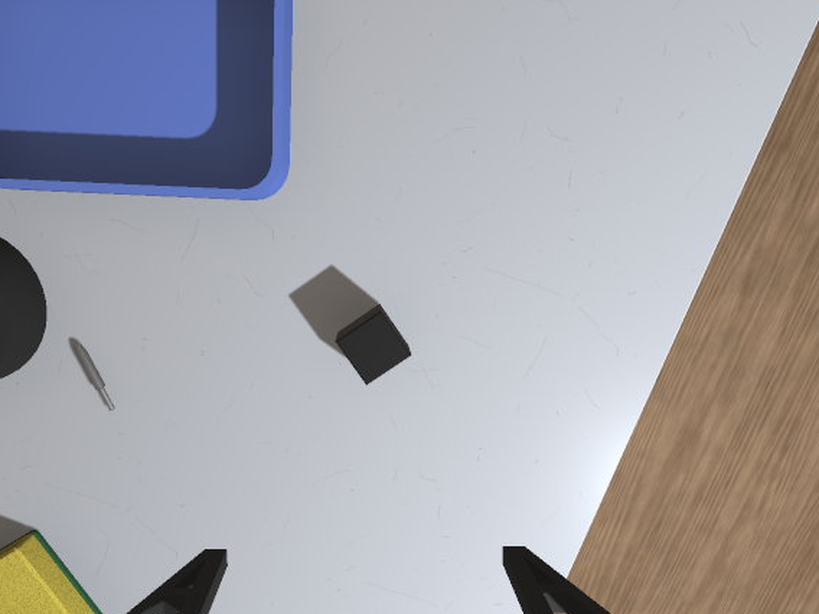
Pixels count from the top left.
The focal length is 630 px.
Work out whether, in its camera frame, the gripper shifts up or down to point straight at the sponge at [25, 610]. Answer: down
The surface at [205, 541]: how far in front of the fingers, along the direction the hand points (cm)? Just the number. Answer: 29.2
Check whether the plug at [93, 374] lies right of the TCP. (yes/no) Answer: no
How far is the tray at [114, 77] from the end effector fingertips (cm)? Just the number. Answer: 37.2
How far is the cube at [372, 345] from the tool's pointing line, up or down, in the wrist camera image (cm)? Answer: 0.8 up
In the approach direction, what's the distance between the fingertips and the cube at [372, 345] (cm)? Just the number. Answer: 25.3
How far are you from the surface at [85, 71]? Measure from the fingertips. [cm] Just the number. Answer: 38.2
